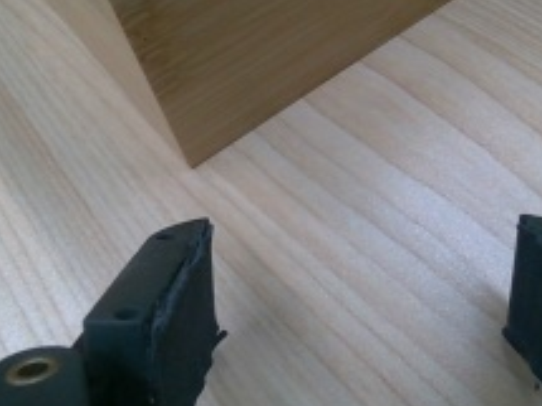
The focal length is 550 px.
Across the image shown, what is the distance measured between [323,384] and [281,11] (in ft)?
0.249

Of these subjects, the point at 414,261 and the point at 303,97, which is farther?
the point at 303,97

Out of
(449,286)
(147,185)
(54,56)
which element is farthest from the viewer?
(54,56)

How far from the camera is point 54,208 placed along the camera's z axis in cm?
13.3

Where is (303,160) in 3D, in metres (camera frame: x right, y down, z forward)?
(0.008, -0.010, 0.129)

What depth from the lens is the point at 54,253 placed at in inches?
4.98

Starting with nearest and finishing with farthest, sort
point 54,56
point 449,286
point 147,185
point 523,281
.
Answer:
1. point 523,281
2. point 449,286
3. point 147,185
4. point 54,56

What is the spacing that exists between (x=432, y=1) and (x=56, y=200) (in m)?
0.108

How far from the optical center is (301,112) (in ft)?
0.449

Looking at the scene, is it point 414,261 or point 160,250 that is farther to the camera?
point 414,261

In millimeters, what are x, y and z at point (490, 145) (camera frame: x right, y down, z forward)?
(51, -13, 124)

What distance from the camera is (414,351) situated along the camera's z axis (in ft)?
0.336

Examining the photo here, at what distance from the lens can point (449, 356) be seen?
0.101 m

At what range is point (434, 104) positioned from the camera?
13.2 cm

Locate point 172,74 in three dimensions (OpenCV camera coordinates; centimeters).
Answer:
(-1.9, -2.5, 11.0)

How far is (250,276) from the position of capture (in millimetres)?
116

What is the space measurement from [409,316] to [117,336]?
6.2cm

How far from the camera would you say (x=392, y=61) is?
0.463 feet

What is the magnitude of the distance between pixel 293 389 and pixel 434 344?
0.093ft

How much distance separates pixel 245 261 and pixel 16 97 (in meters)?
0.083

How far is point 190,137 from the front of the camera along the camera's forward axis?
0.125 metres

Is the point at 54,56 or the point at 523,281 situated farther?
the point at 54,56

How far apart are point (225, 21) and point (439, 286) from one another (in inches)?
2.66
